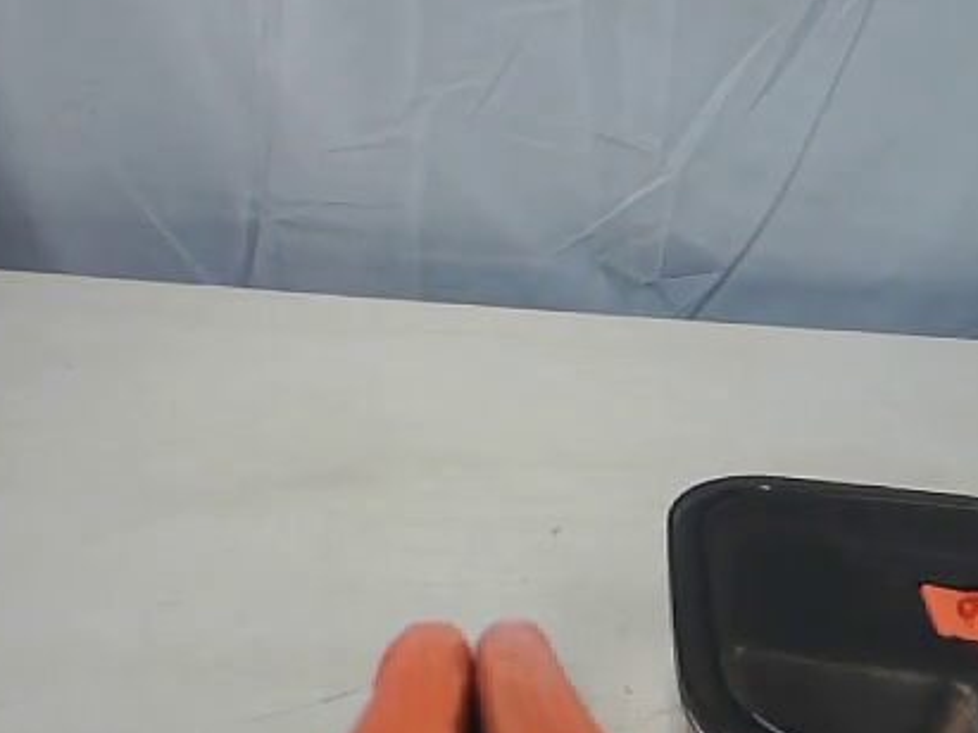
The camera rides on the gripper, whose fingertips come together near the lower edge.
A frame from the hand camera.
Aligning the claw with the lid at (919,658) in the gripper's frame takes 4.9 inches to the right and 4.2 inches down.
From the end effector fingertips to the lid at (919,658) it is 9.5 inches.
